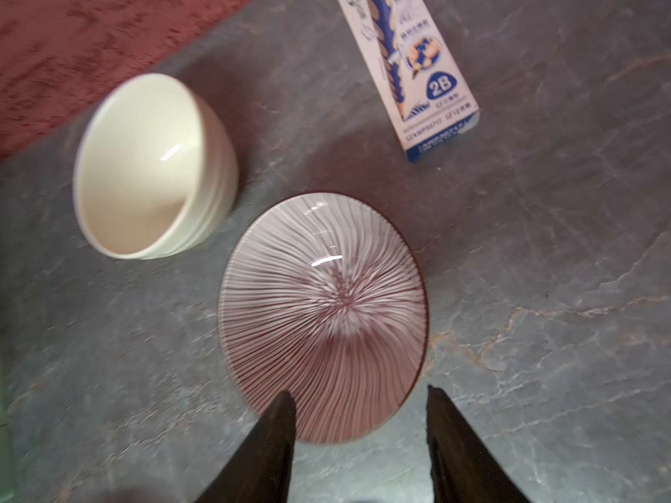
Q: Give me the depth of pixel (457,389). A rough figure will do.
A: 16 cm
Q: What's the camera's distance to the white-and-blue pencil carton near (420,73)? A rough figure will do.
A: 17 cm
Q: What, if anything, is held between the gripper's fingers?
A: Nothing that can be seen
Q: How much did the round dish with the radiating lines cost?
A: I can't tell its price from the photo.
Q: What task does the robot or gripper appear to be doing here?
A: Unclear, perhaps tabletop pick-and-place
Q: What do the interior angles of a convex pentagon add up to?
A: They add up to 540 degrees.
